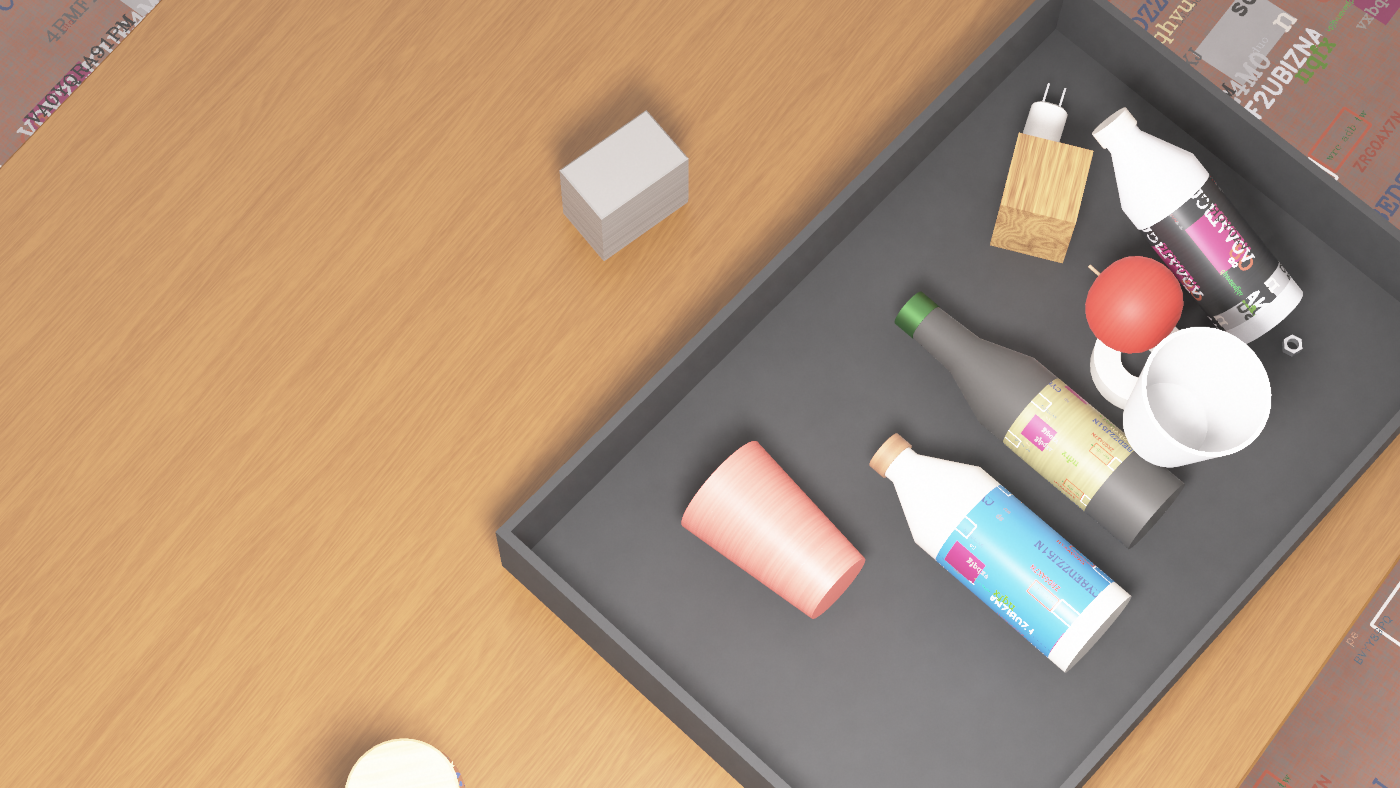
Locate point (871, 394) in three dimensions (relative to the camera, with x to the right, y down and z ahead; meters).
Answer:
(0.124, 0.000, 1.941)

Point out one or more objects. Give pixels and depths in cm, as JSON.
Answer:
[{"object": "block", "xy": [1041, 197], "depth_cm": 192.2}]

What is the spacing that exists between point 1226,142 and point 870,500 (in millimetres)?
381

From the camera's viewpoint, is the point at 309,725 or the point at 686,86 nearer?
the point at 309,725

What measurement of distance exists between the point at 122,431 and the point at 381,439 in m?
0.186

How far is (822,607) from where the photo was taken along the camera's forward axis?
1848 mm

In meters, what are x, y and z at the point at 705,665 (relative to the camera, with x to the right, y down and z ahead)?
(0.004, 0.188, 1.866)

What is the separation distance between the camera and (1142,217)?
190.2 cm

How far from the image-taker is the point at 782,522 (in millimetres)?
1829

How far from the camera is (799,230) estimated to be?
1.991m

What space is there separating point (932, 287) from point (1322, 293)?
11.25 inches

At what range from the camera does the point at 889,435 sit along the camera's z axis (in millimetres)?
1929

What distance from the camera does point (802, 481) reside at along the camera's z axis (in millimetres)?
1916

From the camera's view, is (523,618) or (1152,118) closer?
(523,618)

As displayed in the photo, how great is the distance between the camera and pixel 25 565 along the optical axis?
74.46 inches

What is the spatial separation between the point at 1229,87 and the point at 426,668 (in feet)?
4.637

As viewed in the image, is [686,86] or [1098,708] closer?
[1098,708]

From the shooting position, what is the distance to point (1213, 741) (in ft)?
6.079
